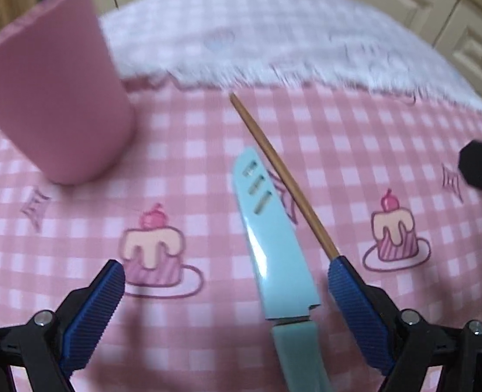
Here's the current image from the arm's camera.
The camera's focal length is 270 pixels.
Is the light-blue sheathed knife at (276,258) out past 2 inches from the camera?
Yes.

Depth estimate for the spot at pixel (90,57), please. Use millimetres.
Approx. 98 millimetres.

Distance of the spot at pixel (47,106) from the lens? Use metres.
Approx. 0.092 metres.

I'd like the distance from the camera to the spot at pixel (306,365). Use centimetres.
Approx. 11.1 centimetres.

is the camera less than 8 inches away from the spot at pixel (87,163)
Yes.

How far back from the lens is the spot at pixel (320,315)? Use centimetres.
Approx. 12.8 centimetres.

